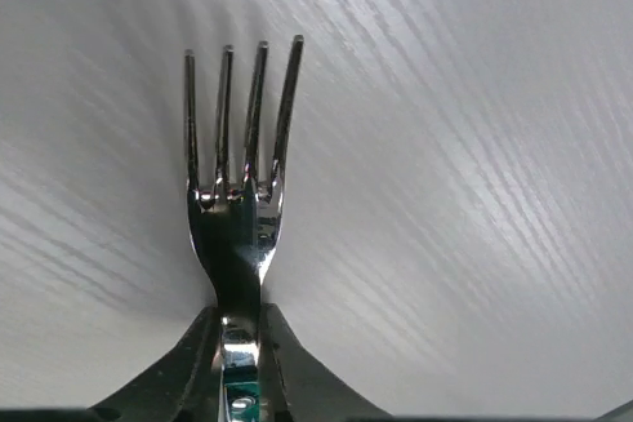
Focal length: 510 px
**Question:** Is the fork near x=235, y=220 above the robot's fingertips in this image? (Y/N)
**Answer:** Y.

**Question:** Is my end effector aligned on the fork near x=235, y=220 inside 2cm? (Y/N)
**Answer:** N.

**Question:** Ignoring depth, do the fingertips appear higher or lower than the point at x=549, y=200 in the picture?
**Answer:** Lower.

